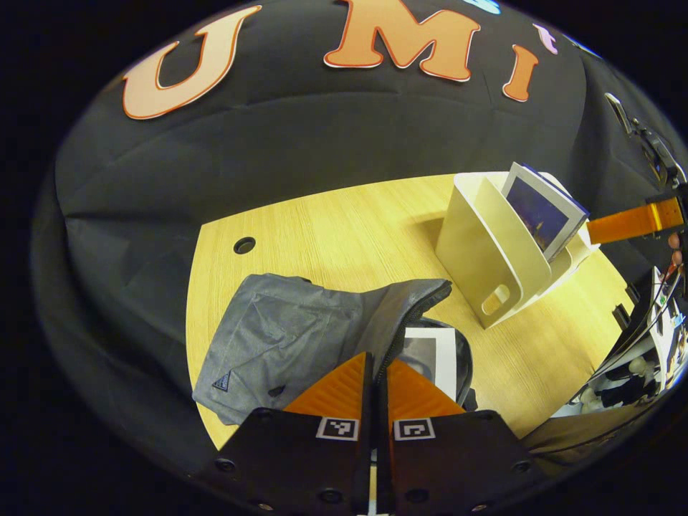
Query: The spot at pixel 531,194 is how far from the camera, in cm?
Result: 29 cm
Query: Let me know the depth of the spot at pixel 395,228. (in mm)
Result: 501 mm
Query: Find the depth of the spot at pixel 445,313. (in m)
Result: 0.37 m
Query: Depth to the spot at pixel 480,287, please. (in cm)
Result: 33 cm
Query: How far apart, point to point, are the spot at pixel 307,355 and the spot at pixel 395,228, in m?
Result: 0.35 m
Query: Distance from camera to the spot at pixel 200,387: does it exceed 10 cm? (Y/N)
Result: Y
